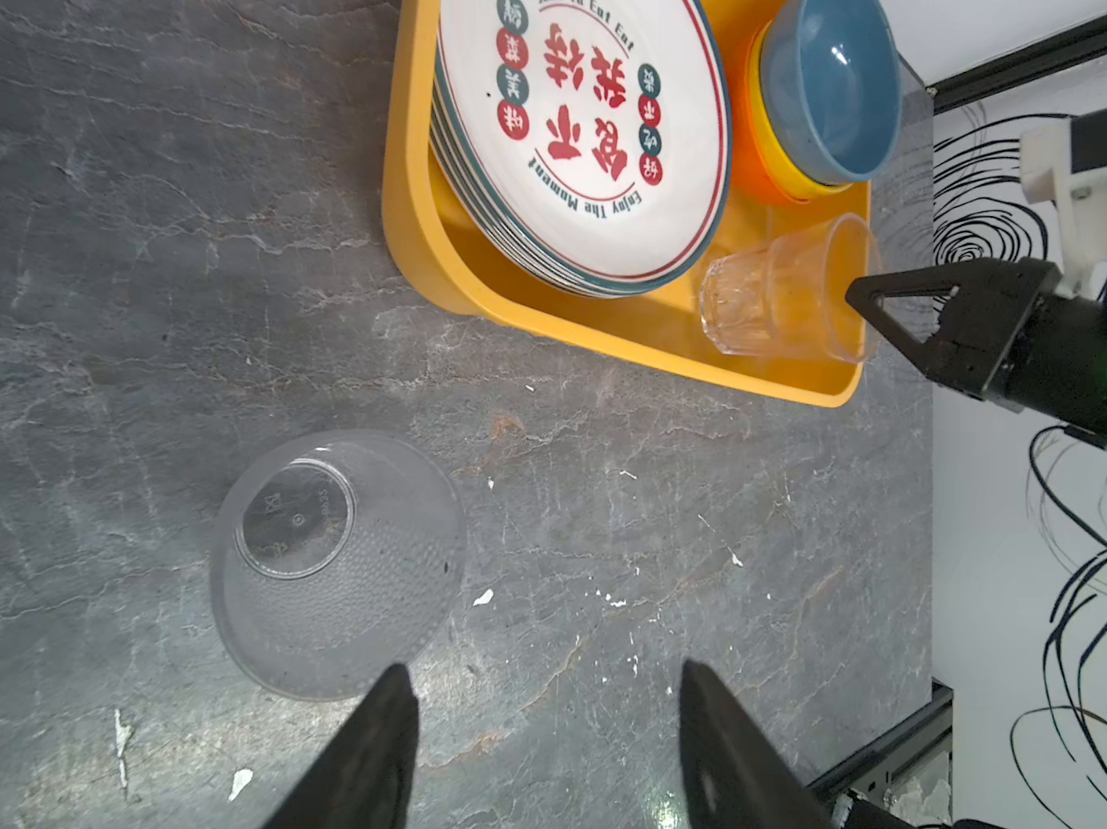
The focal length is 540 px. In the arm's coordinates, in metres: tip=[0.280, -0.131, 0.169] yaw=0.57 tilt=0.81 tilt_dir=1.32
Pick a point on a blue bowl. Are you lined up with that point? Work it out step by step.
Blue bowl: pixel (831, 57)
Spot straight below the gripper: (301, 528)
Offset right in the picture ~ 0.302 m
Offset up in the picture ~ 0.264 m
Picture right, in the arm's axes = (cos(yaw), sin(yaw)) = (cos(0.57), sin(0.57)) = (0.842, 0.540)
Picture up, in the arm's axes = (-sin(yaw), cos(yaw)) = (-0.540, 0.842)
Move = offset right * picture right + offset up * picture up = 0.302 * (0.842, 0.540) + 0.264 * (-0.540, 0.842) = (0.112, 0.385) m
New position = tip + move = (0.280, -0.131) + (0.112, 0.385) = (0.392, 0.254) m
Length of the move = sqrt(0.112**2 + 0.385**2) = 0.401 m
Lined up (within 0.02 m)? 0.401 >= 0.02, so no
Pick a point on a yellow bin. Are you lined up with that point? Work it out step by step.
Yellow bin: pixel (654, 314)
Spot straight below the gripper: (301, 528)
Offset right in the picture ~ 0.214 m
Offset up in the picture ~ 0.105 m
Picture right, in the arm's axes = (cos(yaw), sin(yaw)) = (cos(0.57), sin(0.57)) = (0.842, 0.540)
Picture up, in the arm's axes = (-sin(yaw), cos(yaw)) = (-0.540, 0.842)
Move = offset right * picture right + offset up * picture up = 0.214 * (0.842, 0.540) + 0.105 * (-0.540, 0.842) = (0.123, 0.204) m
New position = tip + move = (0.280, -0.131) + (0.123, 0.204) = (0.403, 0.073) m
Length of the move = sqrt(0.123**2 + 0.204**2) = 0.238 m
Lined up (within 0.02 m)? 0.238 >= 0.02, so no
